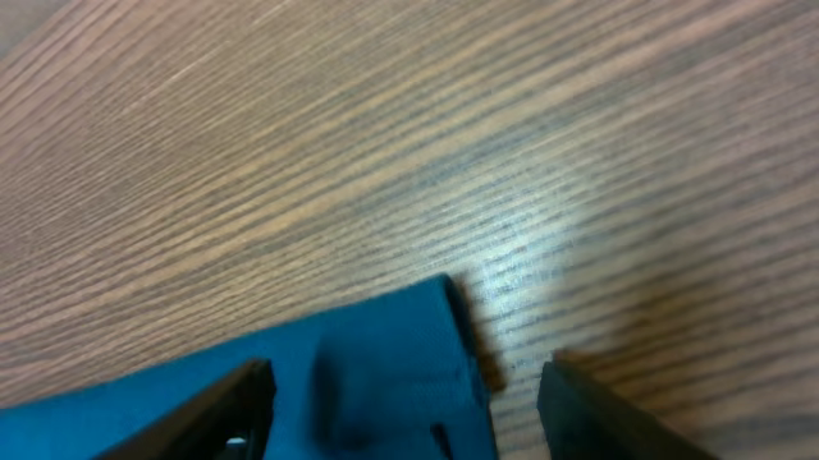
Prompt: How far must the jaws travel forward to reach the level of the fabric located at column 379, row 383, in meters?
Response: 0.015

